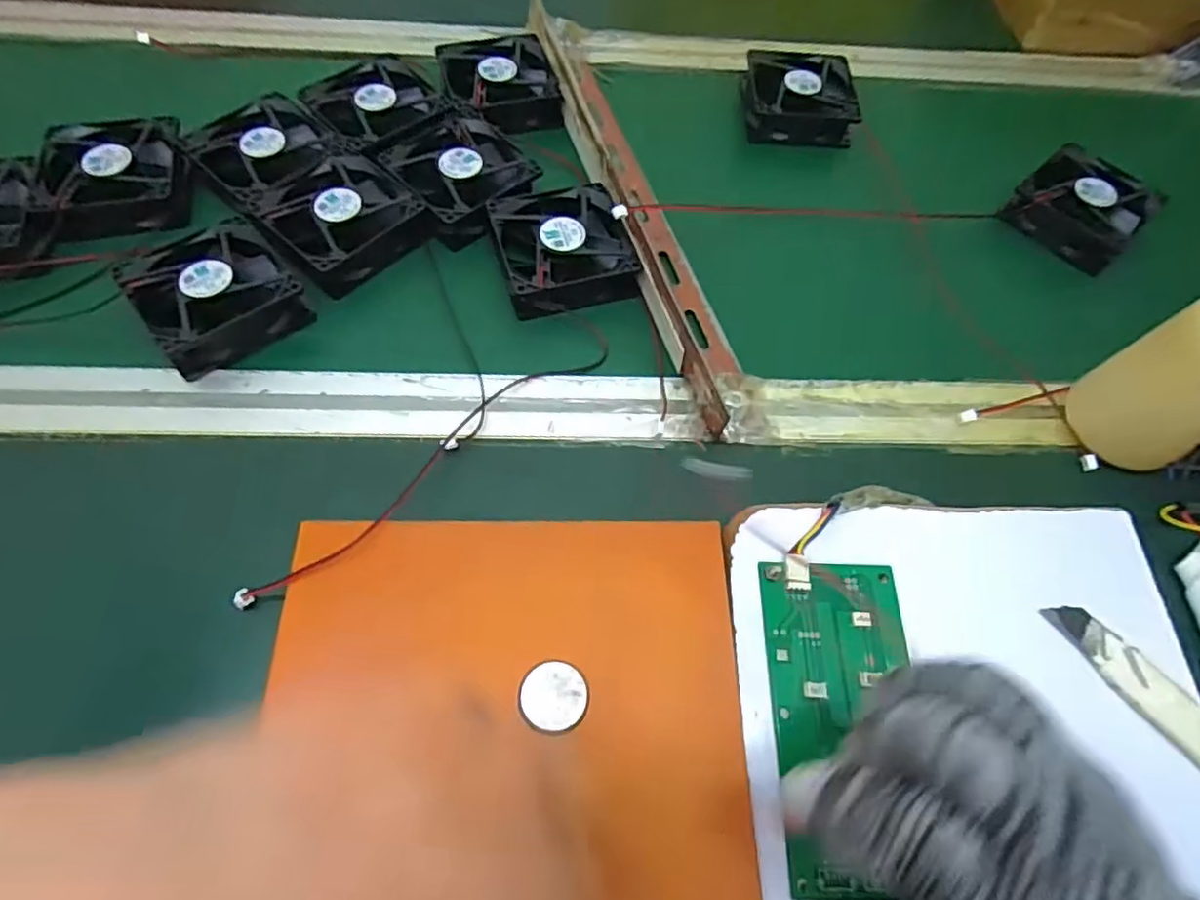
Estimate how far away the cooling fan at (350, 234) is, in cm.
40.5
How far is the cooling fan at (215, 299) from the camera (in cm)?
37.6
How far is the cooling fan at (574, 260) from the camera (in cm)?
40.4
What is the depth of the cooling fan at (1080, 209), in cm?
45.5
